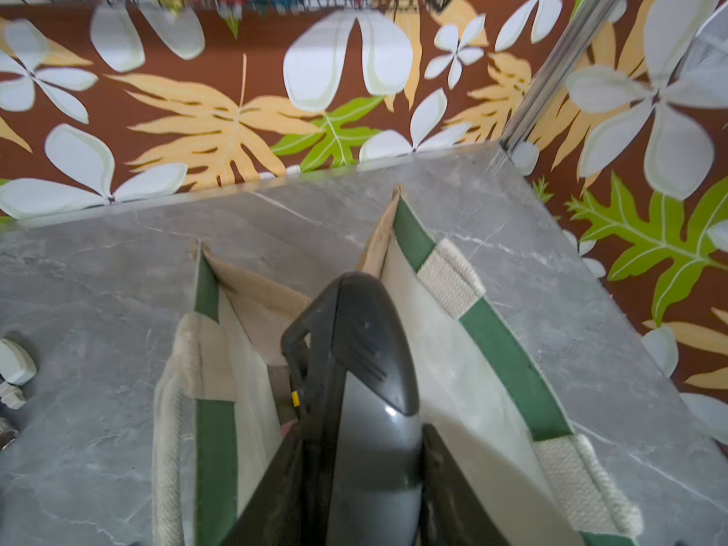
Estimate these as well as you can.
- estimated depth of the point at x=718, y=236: 404 millimetres
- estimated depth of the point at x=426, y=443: 84 millimetres
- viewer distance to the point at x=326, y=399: 76 millimetres
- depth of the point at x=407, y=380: 75 millimetres
